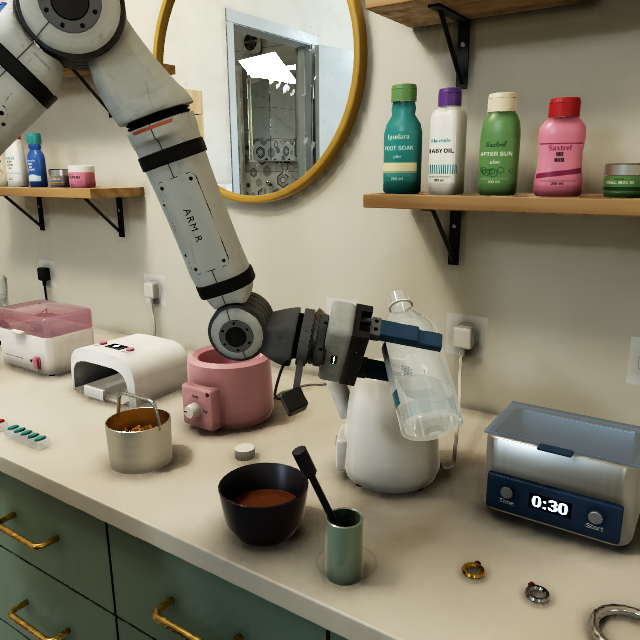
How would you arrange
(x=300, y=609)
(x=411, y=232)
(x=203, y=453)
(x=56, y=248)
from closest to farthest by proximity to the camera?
(x=300, y=609), (x=203, y=453), (x=411, y=232), (x=56, y=248)

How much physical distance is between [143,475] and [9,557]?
36.8 cm

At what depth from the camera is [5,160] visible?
1629mm

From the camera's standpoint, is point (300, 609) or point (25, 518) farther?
point (25, 518)

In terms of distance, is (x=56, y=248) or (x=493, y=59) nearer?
(x=493, y=59)

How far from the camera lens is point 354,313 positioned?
0.70 m

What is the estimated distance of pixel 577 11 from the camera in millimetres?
913

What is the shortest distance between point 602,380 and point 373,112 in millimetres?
623

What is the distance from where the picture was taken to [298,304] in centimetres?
132.3

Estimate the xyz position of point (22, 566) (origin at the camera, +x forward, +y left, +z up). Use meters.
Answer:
(1.036, 0.508, -0.421)

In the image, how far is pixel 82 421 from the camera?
1098mm

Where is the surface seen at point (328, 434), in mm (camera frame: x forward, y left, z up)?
(1037, -15, -196)

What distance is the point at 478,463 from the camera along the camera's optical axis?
932 mm

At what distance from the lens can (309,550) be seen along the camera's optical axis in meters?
0.72

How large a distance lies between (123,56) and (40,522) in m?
0.73

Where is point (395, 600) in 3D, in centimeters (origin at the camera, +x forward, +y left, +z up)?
(63.7, -7.9, -29.5)

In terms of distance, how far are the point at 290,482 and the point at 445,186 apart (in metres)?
0.50

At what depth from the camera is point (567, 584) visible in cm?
66.0

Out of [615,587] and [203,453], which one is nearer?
[615,587]

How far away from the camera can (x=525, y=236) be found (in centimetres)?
102.3

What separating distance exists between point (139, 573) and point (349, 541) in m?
0.36

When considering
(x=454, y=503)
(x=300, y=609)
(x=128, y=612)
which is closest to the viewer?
(x=300, y=609)

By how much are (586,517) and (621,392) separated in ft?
1.12
